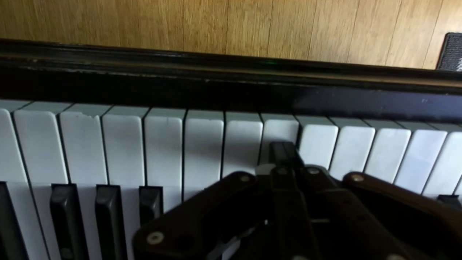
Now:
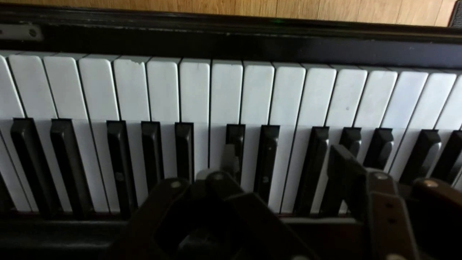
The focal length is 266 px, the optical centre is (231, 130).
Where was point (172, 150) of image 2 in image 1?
[136, 219]
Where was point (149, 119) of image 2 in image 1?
[107, 182]
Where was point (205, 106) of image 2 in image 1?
[177, 167]
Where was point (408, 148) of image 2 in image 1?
hidden
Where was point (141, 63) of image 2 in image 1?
[95, 116]
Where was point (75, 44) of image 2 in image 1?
[18, 89]
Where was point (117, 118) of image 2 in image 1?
[65, 181]
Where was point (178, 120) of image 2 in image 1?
[143, 183]
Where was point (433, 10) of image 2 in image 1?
[424, 42]
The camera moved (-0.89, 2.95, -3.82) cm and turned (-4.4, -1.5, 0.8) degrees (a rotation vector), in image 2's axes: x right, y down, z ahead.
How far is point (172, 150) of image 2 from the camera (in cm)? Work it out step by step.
Match in image 1: (136, 219)
Lens distortion: small
Without the rotation = (136, 219) rotated by (4.4, 1.5, -0.8) degrees = (147, 197)
Parallax in y = 197 − 150 = 47 px
Pixels from centre = 197 − 130 = 67 px
Depth = (focal length × move down − pixels from centre × move ahead) / parallax = (266 × 2.95 − 67 × (-3.82)) / 47 = (784.7 − (-255.94)) / 47 = 1040.64 / 47 = 22.1 cm
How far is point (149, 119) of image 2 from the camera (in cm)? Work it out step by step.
Match in image 1: (107, 182)
Lens distortion: small
Without the rotation = (107, 182) rotated by (4.4, 1.5, -0.8) degrees = (117, 162)
Parallax in y = 162 − 119 = 43 px
Pixels from centre = 162 − 130 = 32 px
Depth = (focal length × move down − pixels from centre × move ahead) / parallax = (266 × 2.95 − 32 × (-3.82)) / 43 = (784.7 − (-122.24)) / 43 = 906.94 / 43 = 21.1 cm
